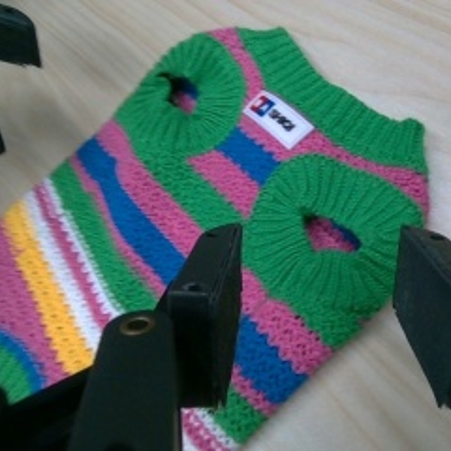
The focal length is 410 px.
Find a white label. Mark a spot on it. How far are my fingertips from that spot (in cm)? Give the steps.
Where the fingertips would meet: at (311, 256), depth ≈ 11.2 cm
White label: at (267, 109), depth ≈ 17.3 cm
Ahead = object depth − fingertip depth = 17.3 − 11.2 = 6.1 cm
Right of the fingertips ≈ -1.4 cm
Down from the fingertips ≈ -5.8 cm
Distance = √(ahead² + right² + down²) = √(6.1² + (-1.4)² + (-5.8)²) = 8.5 cm
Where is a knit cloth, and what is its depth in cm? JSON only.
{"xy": [186, 168], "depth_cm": 18.2}
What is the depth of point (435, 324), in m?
0.08
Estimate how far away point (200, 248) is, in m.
0.09
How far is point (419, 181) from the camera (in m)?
0.14
